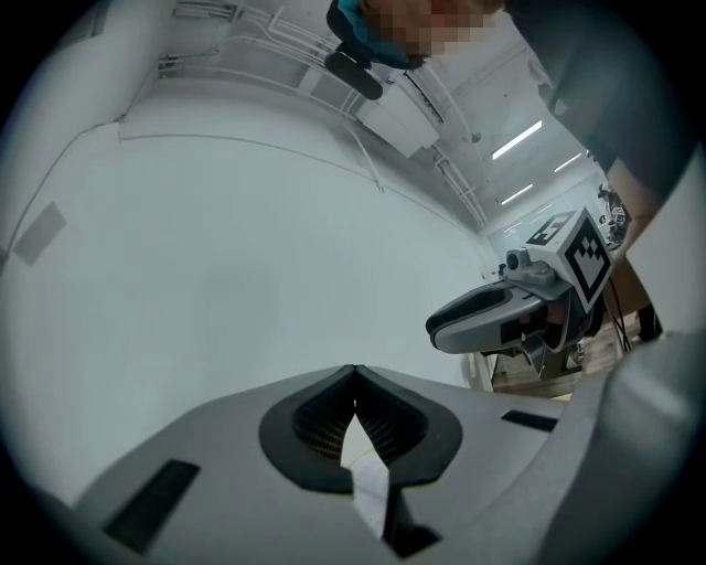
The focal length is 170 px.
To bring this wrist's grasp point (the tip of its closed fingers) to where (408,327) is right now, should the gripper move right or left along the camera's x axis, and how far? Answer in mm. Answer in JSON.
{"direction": "right", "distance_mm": 260}

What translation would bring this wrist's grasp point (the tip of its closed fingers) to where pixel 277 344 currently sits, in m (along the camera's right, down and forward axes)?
(-0.217, 0.115, 0.309)

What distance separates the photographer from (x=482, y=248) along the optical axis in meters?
4.232

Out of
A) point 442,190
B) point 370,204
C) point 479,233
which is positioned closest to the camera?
point 370,204

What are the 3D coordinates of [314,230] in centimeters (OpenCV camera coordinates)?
(-16.0, -22.1, 66.0)

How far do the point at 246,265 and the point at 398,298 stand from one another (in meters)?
0.670

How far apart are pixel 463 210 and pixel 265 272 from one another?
216.31 inches

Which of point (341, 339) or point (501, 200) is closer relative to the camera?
point (341, 339)

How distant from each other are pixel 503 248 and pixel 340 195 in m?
7.258

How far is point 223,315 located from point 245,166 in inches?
25.21

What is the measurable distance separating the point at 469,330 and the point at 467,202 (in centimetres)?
434.1

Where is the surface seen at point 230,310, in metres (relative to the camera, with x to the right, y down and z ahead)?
(-0.325, 0.071, 0.376)

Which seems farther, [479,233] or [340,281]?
[479,233]

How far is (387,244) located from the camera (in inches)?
37.46

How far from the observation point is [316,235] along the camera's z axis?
2.135 ft

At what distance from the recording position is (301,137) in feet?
2.957

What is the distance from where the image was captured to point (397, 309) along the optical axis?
2.553 feet

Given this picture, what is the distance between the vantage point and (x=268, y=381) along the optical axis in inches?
14.45

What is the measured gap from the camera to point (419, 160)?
2469mm

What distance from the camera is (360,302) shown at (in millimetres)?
655

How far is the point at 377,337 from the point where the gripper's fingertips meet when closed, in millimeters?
559

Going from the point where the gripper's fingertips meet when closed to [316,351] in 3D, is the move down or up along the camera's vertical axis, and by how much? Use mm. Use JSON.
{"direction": "down", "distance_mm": 152}

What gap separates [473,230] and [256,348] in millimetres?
6229

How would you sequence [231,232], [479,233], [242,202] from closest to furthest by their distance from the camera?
1. [231,232]
2. [242,202]
3. [479,233]

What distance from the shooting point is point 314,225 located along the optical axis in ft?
2.190

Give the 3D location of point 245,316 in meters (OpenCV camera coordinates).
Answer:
(-0.289, 0.087, 0.396)
